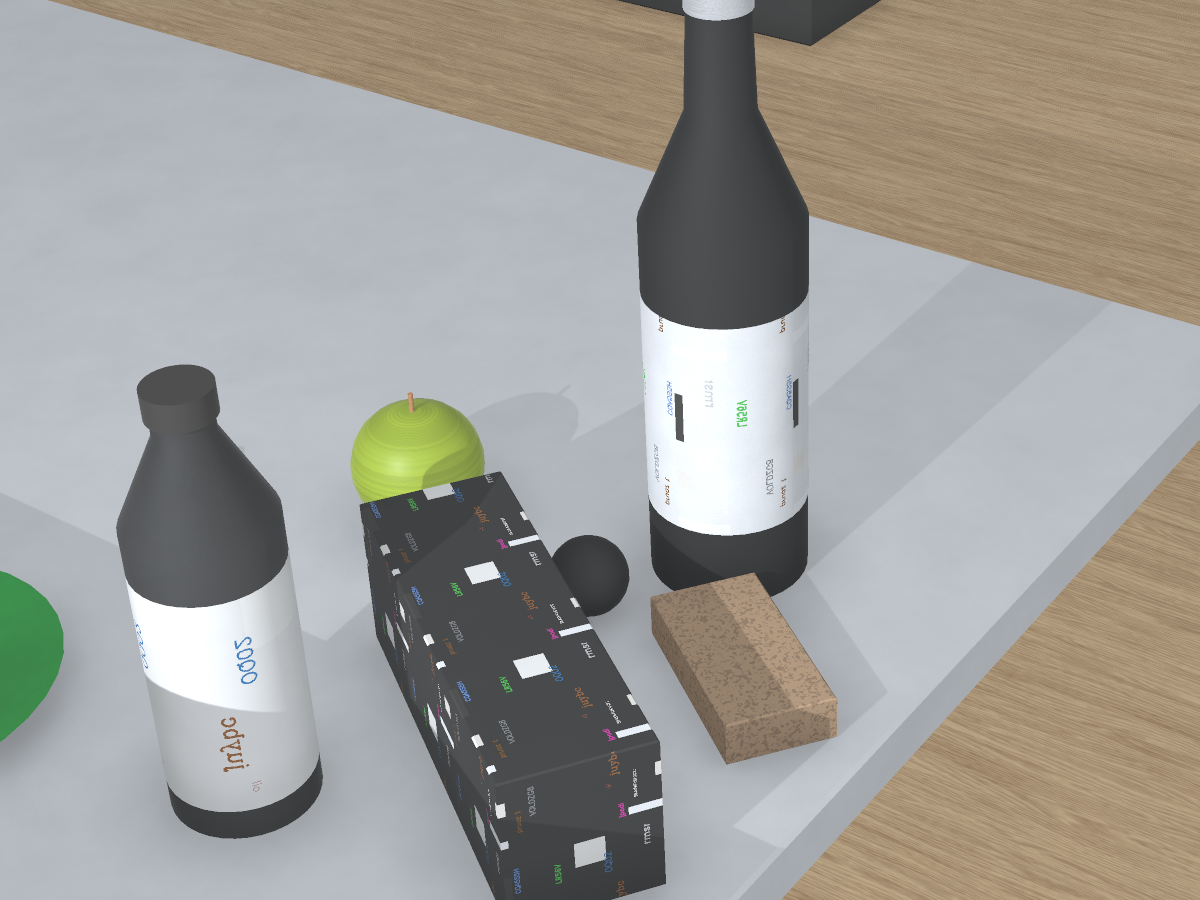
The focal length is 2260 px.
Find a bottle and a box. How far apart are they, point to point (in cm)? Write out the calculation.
Bottle: pixel (725, 326), depth ~ 98.6 cm
Box: pixel (514, 696), depth ~ 89.9 cm
Offset in the image plane ~ 17.6 cm
Depth offset = 98.6 - 89.9 = 8.7 cm
Total distance = sqrt(offset in the image plane**2 + depth offset**2) = sqrt(17.6**2 + 8.7**2) = 19.6 cm
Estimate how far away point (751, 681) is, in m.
0.985
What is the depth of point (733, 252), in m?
0.967
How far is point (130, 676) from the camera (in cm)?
104.5
